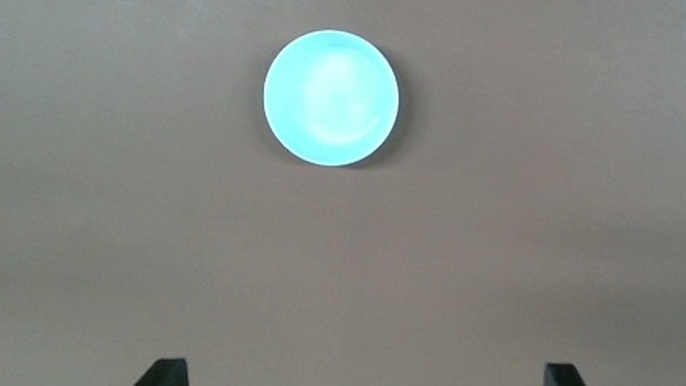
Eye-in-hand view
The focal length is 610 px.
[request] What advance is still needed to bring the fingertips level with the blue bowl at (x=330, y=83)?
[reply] Around 423 millimeters
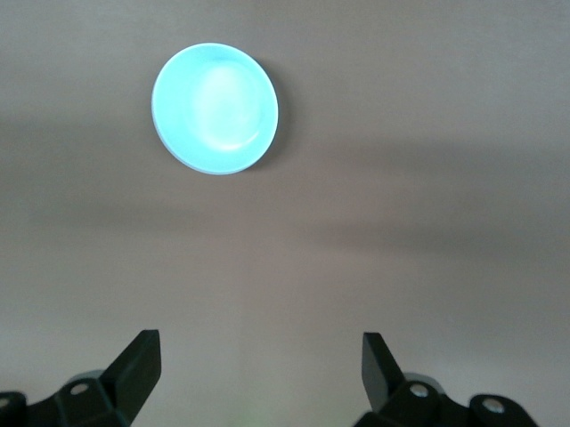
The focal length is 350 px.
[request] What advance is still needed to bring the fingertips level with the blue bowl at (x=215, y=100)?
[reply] Around 218 millimeters
